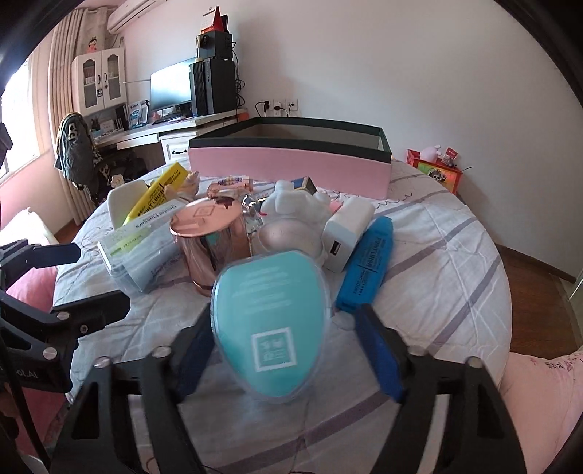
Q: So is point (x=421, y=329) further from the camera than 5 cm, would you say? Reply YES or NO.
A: YES.
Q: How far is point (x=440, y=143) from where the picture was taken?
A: Around 103.4 cm.
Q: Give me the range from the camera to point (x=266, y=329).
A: Approximately 8.3 cm.
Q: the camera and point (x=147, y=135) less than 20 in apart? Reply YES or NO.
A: NO.
